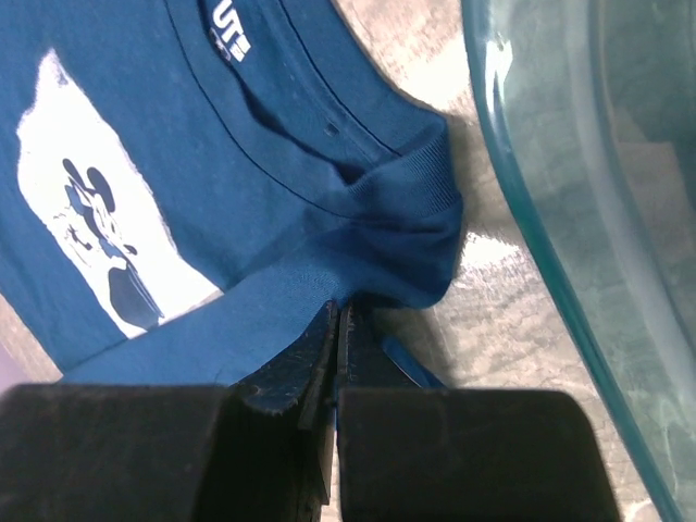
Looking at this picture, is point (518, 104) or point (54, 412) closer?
point (54, 412)

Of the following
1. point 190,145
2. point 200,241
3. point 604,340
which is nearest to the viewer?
point 604,340

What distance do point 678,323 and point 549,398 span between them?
134 mm

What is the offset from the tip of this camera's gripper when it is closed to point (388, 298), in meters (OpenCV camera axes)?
(0.018, -0.002, 0.026)

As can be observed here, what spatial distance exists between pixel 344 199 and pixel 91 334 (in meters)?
0.376

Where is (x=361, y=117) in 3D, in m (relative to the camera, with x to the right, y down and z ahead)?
(0.002, -0.052, 0.158)

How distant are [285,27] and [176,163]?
0.105m

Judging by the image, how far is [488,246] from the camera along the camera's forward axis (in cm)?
15.8

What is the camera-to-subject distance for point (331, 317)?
0.414ft

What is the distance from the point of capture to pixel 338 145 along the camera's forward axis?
0.554 ft

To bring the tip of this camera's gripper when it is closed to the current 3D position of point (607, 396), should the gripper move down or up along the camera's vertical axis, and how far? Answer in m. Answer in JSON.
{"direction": "down", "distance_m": 0.034}

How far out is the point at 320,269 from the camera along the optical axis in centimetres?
19.0

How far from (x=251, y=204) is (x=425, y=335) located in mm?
105

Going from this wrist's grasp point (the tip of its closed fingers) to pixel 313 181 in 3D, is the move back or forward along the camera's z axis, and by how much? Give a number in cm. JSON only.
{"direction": "forward", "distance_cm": 3.3}

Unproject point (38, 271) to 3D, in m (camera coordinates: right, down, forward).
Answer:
(-0.321, 0.013, 0.427)

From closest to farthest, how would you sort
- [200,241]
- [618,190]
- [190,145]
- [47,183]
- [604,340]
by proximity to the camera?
[618,190], [604,340], [190,145], [200,241], [47,183]

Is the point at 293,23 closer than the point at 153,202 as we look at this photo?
Yes

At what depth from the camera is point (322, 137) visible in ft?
0.562

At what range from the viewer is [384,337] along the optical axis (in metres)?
0.205

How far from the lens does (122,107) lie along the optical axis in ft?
0.752

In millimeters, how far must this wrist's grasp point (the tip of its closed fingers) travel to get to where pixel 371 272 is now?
30

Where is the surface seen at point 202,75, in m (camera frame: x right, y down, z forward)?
(-0.068, -0.081, 0.188)

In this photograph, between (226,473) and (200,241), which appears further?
(200,241)

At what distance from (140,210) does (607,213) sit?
9.98 inches

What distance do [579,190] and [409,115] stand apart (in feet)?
0.199

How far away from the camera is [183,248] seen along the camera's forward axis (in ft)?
0.860

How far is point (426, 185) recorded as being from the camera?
154mm
